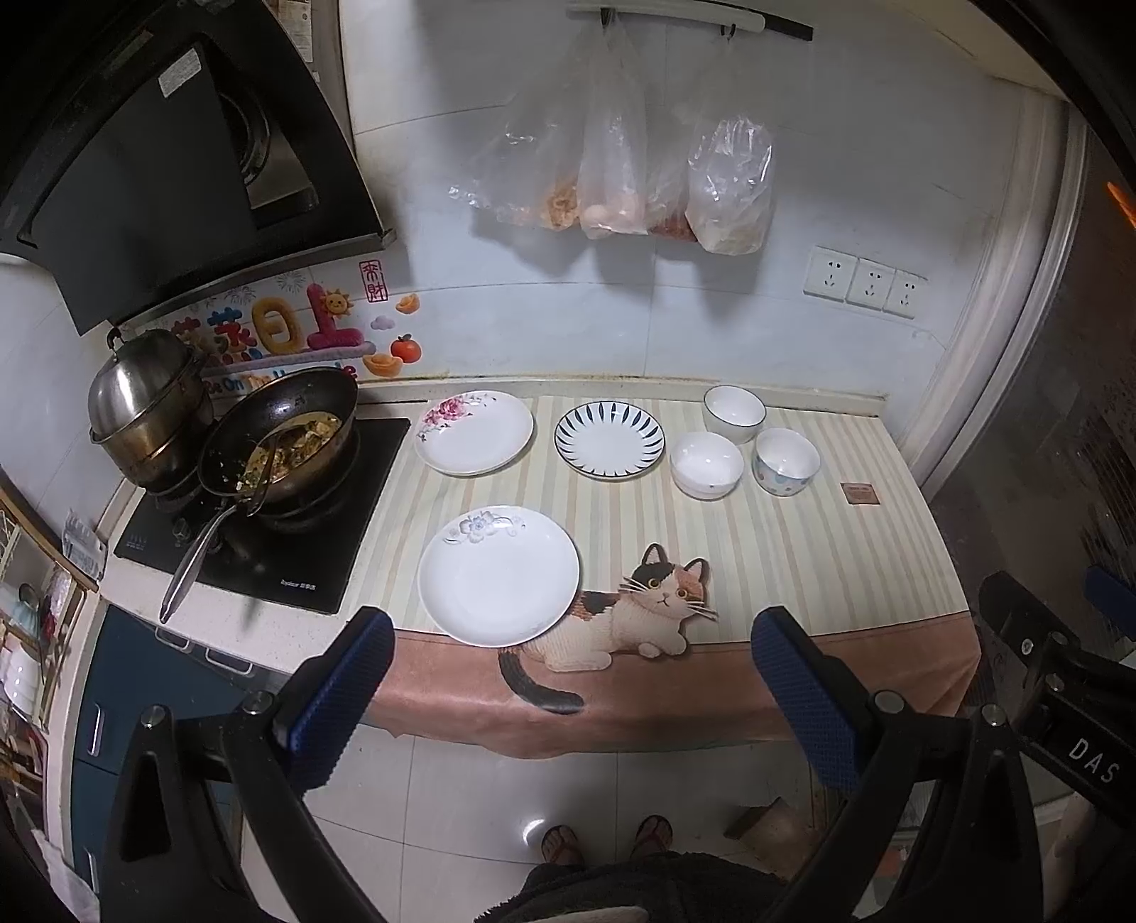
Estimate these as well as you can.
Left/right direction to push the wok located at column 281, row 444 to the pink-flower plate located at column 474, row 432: right.
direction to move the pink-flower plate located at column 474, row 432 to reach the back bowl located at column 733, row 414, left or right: right
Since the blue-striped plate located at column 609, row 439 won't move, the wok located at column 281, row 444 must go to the right in the image to meet it.
